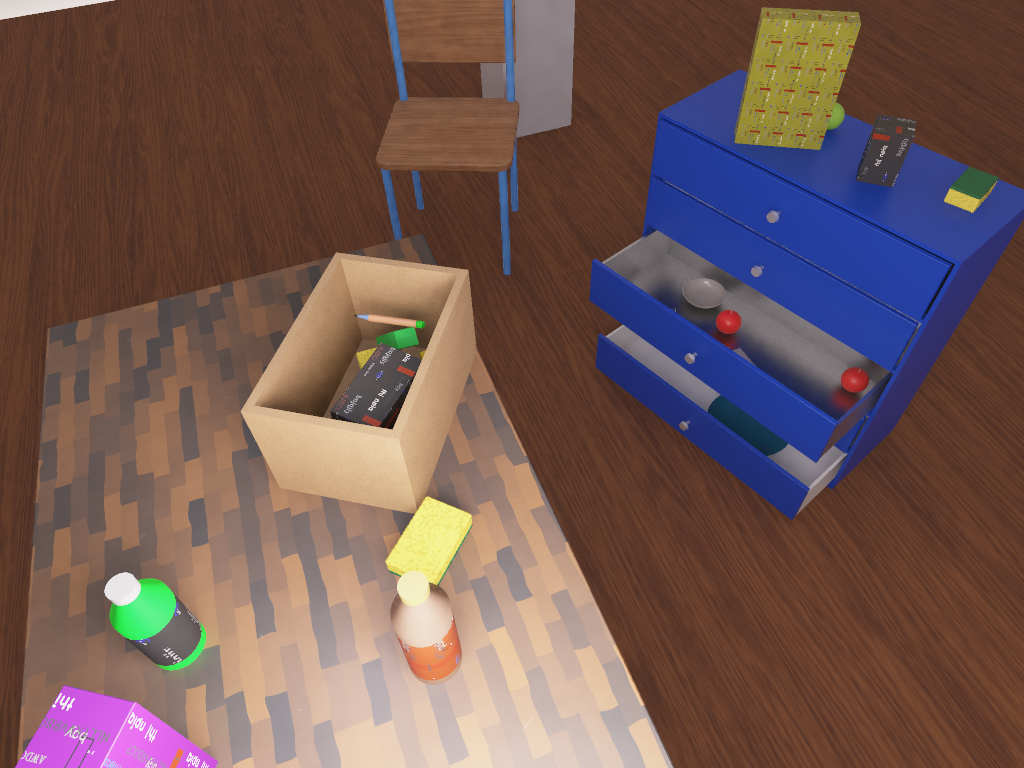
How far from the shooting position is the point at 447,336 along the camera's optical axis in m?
0.96

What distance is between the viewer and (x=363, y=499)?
960 millimetres

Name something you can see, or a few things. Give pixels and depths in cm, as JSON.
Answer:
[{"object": "bottle", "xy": [155, 621], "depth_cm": 75.8}, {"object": "block", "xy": [399, 338], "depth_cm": 101.9}]

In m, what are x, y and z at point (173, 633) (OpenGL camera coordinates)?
(-0.370, -0.273, -0.789)

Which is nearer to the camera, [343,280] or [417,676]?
[417,676]

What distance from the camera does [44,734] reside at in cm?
59.9

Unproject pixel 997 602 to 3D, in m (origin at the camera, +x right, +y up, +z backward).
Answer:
(1.196, -0.538, -1.777)

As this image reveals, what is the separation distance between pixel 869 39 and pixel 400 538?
3951 millimetres

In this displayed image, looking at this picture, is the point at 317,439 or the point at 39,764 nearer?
the point at 39,764

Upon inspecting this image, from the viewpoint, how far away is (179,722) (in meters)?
0.80

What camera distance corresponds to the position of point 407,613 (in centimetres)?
70.1

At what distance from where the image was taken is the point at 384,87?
139.53 inches

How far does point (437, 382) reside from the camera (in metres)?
0.95

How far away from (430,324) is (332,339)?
0.486 ft

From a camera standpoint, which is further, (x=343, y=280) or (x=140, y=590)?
(x=343, y=280)

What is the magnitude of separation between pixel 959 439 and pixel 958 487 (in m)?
0.17

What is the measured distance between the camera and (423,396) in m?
0.90

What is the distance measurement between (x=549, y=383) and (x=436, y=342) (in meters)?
1.37
